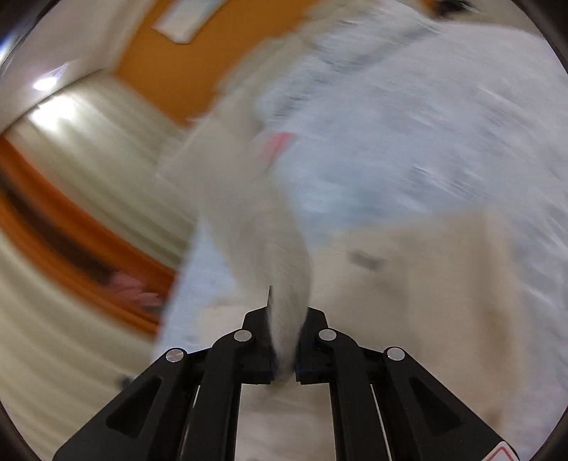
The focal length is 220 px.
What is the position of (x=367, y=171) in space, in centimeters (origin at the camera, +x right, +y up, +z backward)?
(14.1, 11.4, -34.7)

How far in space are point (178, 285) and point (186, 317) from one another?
26.0cm

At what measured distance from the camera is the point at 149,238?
4.225 ft

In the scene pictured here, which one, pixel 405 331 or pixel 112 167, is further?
pixel 112 167

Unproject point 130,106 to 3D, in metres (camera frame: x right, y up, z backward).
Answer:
(-1.365, 1.162, -1.325)

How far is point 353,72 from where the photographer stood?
0.789 metres

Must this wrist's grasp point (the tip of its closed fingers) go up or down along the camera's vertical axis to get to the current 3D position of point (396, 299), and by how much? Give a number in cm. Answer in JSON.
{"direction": "down", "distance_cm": 2.5}

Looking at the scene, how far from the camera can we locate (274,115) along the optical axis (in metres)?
1.112

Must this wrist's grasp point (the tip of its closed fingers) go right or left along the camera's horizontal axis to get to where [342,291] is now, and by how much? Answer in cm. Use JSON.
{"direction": "right", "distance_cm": 6.7}

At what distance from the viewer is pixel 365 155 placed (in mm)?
377

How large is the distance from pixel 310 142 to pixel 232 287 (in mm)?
476

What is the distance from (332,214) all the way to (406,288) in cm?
18.5

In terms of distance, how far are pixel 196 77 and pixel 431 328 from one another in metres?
2.079

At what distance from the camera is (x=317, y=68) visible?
0.890 metres

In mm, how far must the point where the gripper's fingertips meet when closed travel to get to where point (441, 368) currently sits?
146

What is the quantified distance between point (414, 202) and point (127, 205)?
1.583 metres

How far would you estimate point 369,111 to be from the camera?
47.2 centimetres

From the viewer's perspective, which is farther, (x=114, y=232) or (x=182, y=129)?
(x=182, y=129)

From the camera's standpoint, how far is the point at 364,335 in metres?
0.196

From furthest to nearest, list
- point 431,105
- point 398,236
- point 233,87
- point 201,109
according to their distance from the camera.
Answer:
point 201,109 > point 233,87 > point 431,105 > point 398,236

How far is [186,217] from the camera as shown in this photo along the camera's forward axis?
61.27 inches

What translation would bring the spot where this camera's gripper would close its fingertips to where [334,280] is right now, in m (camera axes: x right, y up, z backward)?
(0.062, -0.017, -0.138)

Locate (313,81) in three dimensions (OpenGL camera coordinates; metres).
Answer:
(0.152, 0.810, -0.921)

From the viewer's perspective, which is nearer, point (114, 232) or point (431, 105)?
point (431, 105)

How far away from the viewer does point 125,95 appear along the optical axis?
1287 mm

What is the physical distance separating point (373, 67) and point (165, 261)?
163.5 centimetres

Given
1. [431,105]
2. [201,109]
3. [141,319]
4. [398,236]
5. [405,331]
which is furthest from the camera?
[201,109]
